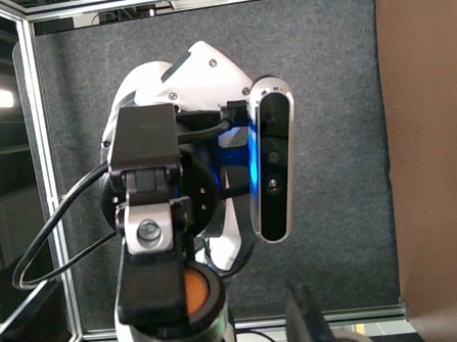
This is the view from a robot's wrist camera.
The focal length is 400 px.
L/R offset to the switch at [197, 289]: right: 8mm
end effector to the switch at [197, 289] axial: 18mm
